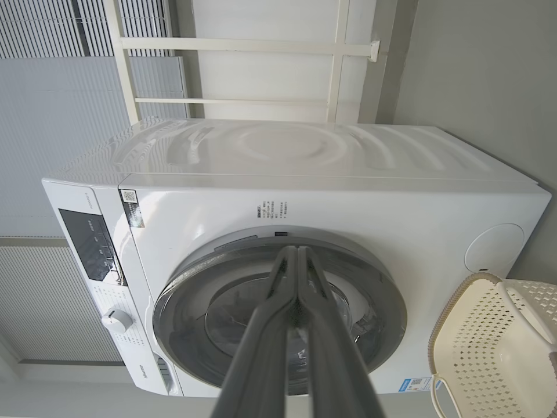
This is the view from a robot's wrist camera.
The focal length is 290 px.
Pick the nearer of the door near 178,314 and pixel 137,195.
Pixel 137,195 is closer.
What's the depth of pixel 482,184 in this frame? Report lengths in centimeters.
About 41.7 cm from the camera.
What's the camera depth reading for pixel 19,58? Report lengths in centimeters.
The camera is 105.6 cm from pixel 19,58.
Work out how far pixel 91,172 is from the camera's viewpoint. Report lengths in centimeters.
Depth: 44.2 cm.
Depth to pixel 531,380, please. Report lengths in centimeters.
About 46.7 cm.
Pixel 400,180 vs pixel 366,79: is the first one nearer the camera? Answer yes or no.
yes
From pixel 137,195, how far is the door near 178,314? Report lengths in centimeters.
My estimate is 21.0 cm.
